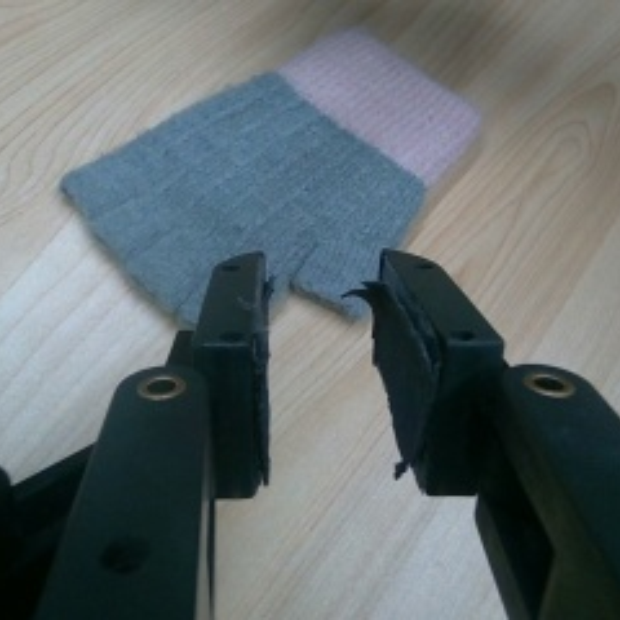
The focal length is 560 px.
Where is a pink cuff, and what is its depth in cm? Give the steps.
Position in the image: (347, 73)
Edge pixels: (309, 50), (461, 153)
Size in the image = √((461 - 309)² + (153 - 50)²) = 184 px
True size ≈ 8.3 cm
Depth = focal length · true size / size in the image = 560 · 8.3 / 184 = 25.3 cm
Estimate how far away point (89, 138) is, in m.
0.220
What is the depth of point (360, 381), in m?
0.191
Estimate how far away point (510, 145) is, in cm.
25.3
